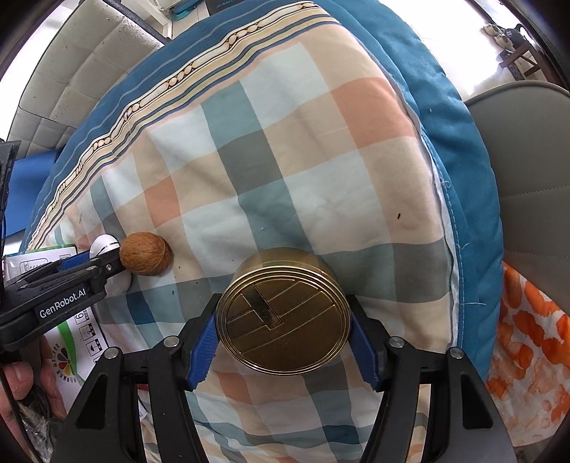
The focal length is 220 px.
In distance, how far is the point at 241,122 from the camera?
0.10 m

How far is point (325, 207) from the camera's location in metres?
0.10

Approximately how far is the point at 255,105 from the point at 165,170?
7.1cm

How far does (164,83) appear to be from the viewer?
11.0 centimetres

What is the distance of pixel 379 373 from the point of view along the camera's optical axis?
62mm

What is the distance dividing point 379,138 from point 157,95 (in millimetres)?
148

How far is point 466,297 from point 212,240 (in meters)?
0.15

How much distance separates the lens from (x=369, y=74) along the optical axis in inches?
2.82

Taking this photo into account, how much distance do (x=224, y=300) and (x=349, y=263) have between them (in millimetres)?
61

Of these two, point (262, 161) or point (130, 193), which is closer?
point (262, 161)

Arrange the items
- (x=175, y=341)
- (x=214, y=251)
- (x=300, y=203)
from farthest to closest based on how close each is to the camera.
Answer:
(x=214, y=251) → (x=300, y=203) → (x=175, y=341)

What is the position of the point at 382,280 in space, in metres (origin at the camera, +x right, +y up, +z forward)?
(0.048, -0.018, 0.096)

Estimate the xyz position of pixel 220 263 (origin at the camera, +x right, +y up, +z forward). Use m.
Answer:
(-0.036, -0.013, 0.124)

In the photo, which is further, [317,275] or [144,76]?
[144,76]

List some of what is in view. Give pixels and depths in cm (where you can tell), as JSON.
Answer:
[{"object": "grey chair", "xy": [527, 171]}, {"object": "round gold tin", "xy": [283, 317], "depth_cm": 9.7}, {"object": "orange patterned cloth", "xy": [527, 349]}]

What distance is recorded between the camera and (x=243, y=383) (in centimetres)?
13.8

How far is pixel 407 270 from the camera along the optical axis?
88 mm

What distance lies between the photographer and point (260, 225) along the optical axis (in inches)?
4.43
